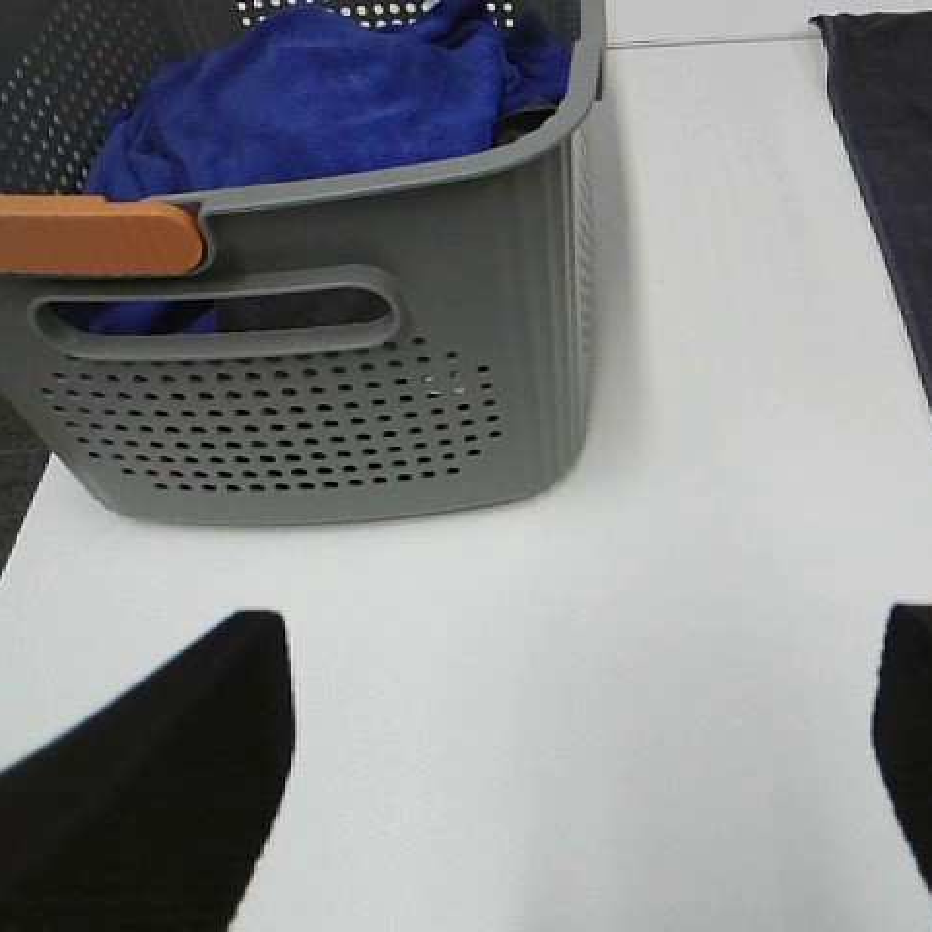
**Question:** In order to align with the blue cloth @ (x=317, y=99), should the arm translate left or right?
**Answer:** My answer: left.

**Question:** how far to the orange handle grip @ (x=82, y=233) from the fingertips
**Answer:** About 23.6 cm straight-line.

**Question:** After going 25 cm forward, am I still short of the blue cloth @ (x=317, y=99)? Answer yes or no.
**Answer:** yes

